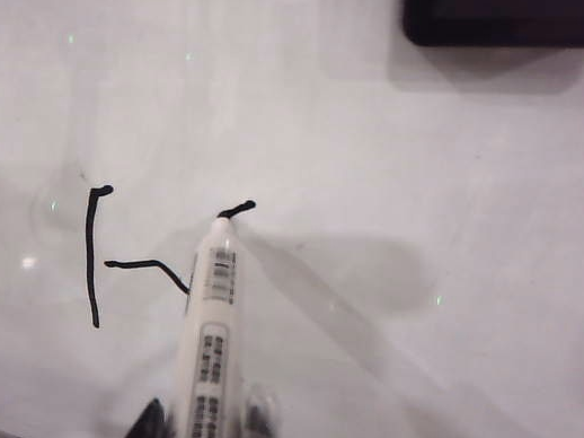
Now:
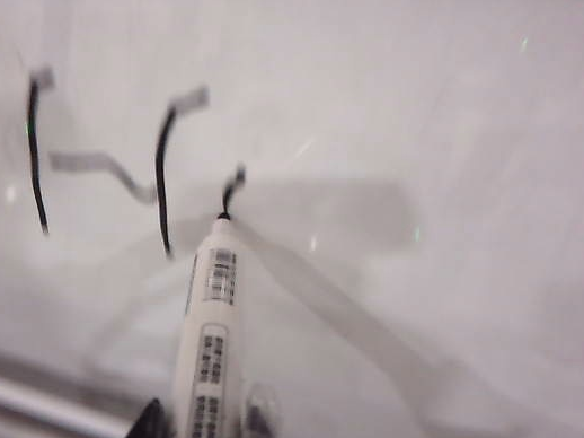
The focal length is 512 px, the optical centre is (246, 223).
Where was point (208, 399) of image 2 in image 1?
on the gripper
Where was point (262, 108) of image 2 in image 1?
[305, 215]
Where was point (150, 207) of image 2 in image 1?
hidden
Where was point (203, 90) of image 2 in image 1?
[251, 200]
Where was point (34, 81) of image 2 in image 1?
[94, 194]
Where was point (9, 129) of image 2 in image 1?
[68, 235]
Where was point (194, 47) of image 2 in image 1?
[243, 164]
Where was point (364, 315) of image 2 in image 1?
[410, 406]
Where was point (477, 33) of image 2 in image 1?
[504, 149]
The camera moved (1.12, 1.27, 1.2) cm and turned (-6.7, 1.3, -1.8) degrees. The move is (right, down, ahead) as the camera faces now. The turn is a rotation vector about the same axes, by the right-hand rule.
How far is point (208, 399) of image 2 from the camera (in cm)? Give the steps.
In image 1: it moves with the camera, so can't triangulate
Estimated depth ~ 10.4 cm
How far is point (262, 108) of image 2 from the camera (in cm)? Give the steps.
In image 1: (305, 215)
Lens distortion: small
With the camera's turn undone = (305, 215) rotated by (6.7, -1.3, 1.8) degrees = (295, 157)
Parallax in y = 157 - 108 = 49 px
Pixels from centre = 157 - 223 = -66 px
Depth = (focal length * move down - pixels from centre * move ahead) / parallax = (512 * 1.27 - (-66) * 1.2) / 49 = (650.24 - (-79.2)) / 49 = 729.44 / 49 = 14.9 cm
